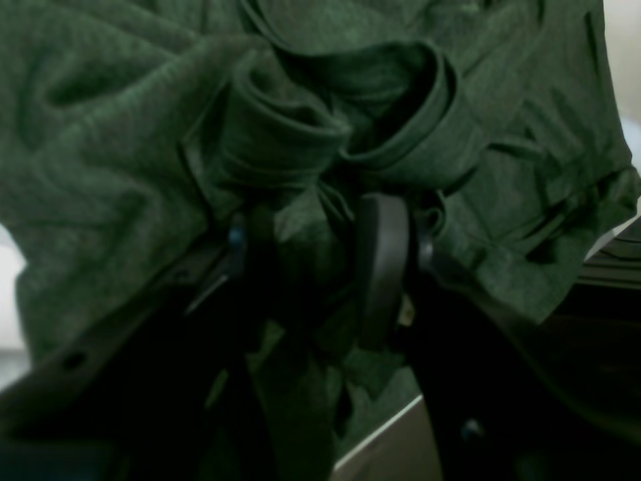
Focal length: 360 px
Can you tell me whether the point at (17,331) or the point at (61,361) is closer to the camera?
(A) the point at (17,331) (B) the point at (61,361)
B

Can you tell me whether the point at (38,296) or the point at (518,168) is closer to the camera?
(A) the point at (38,296) (B) the point at (518,168)
A

Can you tell me whether the point at (25,357) or the point at (521,149) is closer to the camera?
(A) the point at (25,357) (B) the point at (521,149)
A

Find the distance between the point at (8,303) and the camera.
(A) 19.0 cm (B) 9.6 cm
B

Please compute the straight-line distance between the point at (38,296) and the point at (8,303).
1.0 cm

